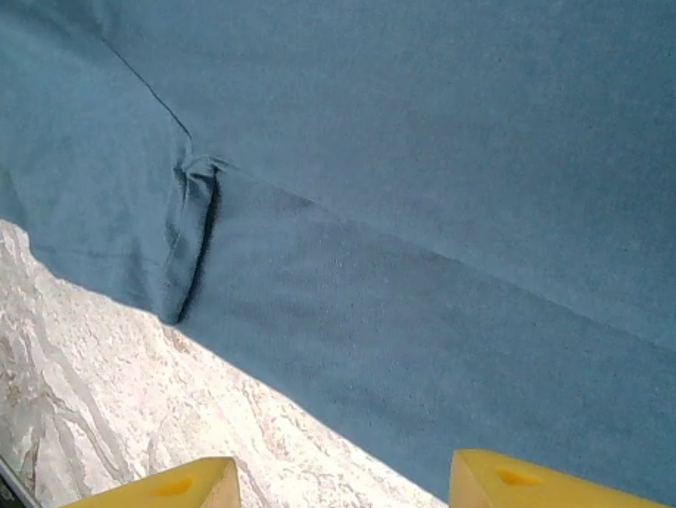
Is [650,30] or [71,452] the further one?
[71,452]

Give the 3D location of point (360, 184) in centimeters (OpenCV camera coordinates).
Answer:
(0.9, -2.8, 23.0)

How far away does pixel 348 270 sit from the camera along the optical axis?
233 millimetres

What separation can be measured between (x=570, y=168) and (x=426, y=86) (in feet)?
0.206

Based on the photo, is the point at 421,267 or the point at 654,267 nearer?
the point at 654,267

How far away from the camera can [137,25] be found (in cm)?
32.0

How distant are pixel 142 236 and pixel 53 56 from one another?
4.65 inches

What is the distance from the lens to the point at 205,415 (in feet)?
0.940

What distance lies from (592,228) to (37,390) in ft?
1.244

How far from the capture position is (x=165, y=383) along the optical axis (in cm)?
30.8

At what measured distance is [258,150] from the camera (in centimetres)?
26.6

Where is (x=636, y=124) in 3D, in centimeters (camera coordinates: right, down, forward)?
(8.8, -3.8, 16.9)

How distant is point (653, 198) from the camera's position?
166mm

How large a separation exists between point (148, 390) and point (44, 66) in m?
0.192

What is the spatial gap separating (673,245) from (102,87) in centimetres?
28.6

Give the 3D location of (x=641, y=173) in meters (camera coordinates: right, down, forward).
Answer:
(0.089, -0.024, 0.168)

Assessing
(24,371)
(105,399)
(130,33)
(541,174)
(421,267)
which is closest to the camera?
(541,174)

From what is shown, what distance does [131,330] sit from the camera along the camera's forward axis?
32.8 cm

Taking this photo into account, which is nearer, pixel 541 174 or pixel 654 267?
pixel 654 267

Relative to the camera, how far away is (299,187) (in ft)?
0.822

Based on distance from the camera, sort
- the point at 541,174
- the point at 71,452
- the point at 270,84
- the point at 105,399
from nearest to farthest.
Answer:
the point at 541,174
the point at 270,84
the point at 105,399
the point at 71,452

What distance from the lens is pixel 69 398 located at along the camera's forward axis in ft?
1.213

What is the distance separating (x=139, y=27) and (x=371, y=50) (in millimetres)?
160
